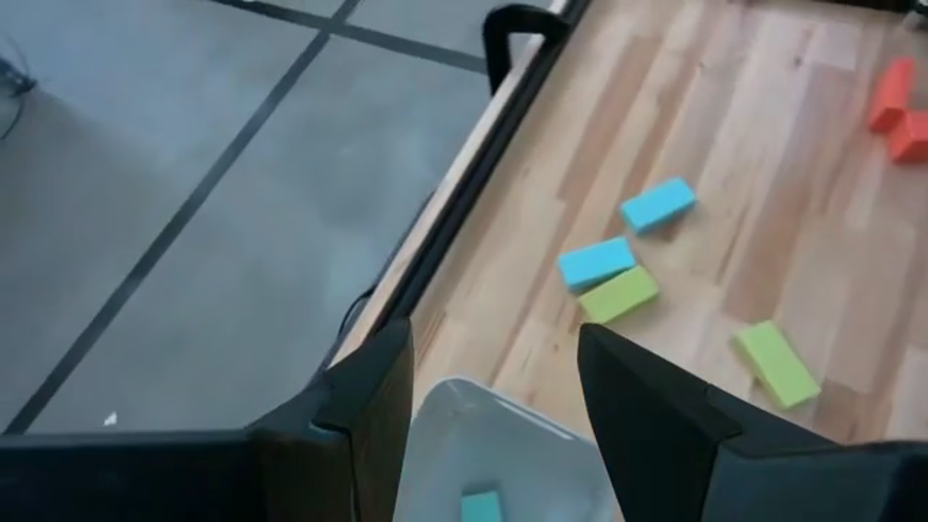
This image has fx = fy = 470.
Prompt: What is the distance between the camera and the red block @ [893, 87]?
Response: 40.8 cm

Prompt: the green block @ [630, 289] how wide
Response: 3.0 cm

Prompt: What's the biggest dimension of the green block @ [630, 289]?
Response: 6.2 cm

Prompt: How far is the green block @ [630, 289] from the red block @ [893, 87]?
Response: 29.7 cm

